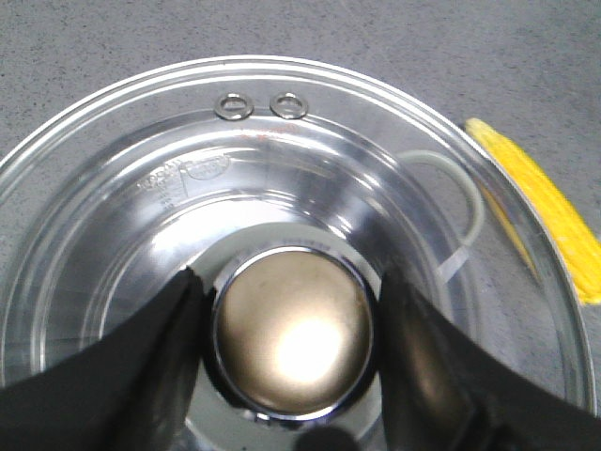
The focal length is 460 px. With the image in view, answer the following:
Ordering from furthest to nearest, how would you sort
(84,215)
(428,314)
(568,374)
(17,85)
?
(17,85), (84,215), (568,374), (428,314)

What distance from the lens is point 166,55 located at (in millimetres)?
449

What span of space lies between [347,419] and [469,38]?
1.594 feet

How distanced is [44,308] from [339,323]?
0.151m

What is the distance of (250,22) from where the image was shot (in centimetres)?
47.8

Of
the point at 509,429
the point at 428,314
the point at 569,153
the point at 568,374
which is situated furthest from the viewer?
the point at 569,153

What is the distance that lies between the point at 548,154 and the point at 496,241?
117 millimetres

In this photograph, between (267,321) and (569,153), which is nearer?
(267,321)

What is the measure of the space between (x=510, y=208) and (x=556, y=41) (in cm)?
41.6

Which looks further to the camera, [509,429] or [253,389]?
[253,389]

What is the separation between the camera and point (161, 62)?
44.5cm

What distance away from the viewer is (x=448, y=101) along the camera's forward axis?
1.527 ft

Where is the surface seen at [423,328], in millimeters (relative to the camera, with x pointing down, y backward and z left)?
(25, -93, -25)

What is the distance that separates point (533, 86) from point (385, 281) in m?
0.454

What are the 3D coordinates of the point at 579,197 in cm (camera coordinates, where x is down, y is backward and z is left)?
(-0.6, -43.6, -26.2)

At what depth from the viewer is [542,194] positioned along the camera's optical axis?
37.9 centimetres

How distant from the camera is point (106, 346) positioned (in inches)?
3.18

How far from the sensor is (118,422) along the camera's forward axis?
6.6cm

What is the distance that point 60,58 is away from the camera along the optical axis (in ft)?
1.421

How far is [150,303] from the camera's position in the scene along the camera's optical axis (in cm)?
9.7

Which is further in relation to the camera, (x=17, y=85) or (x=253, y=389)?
(x=17, y=85)

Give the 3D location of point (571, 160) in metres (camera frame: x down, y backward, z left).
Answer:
(-0.043, -0.453, -0.263)
